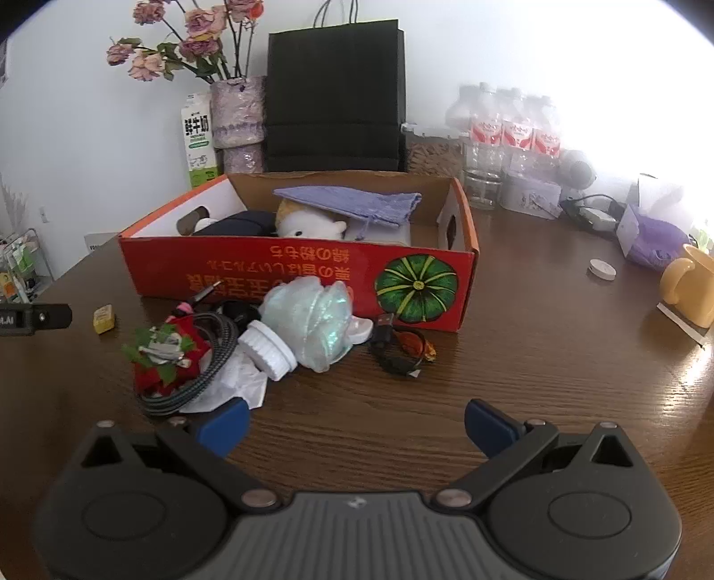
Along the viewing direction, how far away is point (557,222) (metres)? Approximately 0.483 metres.
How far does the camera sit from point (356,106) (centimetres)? It's about 49.0 centimetres away.
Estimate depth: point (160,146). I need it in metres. Roughly 0.709 metres from the viewpoint.
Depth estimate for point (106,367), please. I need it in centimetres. Around 22.2 centimetres.
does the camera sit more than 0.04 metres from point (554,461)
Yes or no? Yes.
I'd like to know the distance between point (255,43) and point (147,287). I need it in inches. It comes to 23.8 inches.
